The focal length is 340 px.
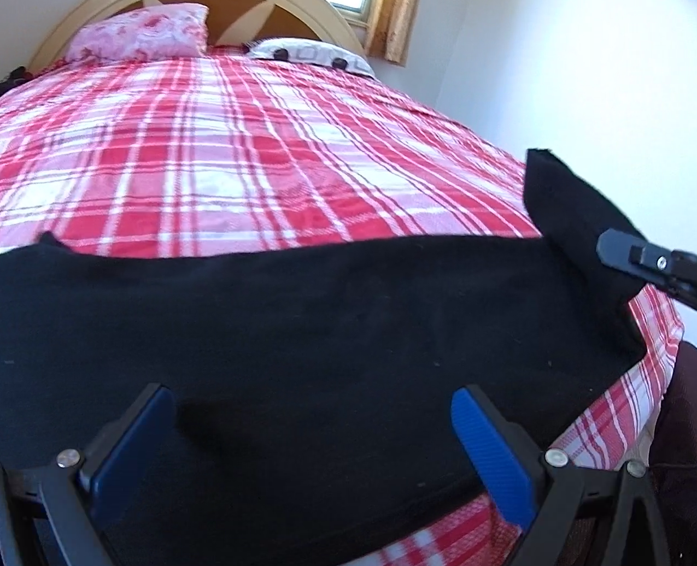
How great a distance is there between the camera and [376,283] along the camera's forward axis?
0.19 metres

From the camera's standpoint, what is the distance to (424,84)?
1.94m

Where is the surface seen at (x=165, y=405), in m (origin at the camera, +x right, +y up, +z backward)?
(-0.060, -0.041, -0.093)

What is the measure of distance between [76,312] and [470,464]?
0.19 meters

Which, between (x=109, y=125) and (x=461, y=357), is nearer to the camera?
(x=461, y=357)

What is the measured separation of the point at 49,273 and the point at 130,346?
6.4cm

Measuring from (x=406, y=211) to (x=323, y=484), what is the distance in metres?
0.22

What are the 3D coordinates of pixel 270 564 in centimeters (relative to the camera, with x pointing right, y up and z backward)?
(-2.3, -9.6, -8.1)

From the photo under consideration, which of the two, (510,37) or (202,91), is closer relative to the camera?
(202,91)

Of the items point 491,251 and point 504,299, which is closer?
point 504,299

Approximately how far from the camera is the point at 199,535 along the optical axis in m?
0.08

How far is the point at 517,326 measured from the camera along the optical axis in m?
0.19

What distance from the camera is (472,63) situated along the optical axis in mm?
1728

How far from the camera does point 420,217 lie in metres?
0.26

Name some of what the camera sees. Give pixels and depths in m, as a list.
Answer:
- bed [223,159]: 0.294 m

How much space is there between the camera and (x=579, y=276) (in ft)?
0.76

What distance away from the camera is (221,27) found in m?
1.21

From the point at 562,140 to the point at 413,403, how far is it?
1.82 metres
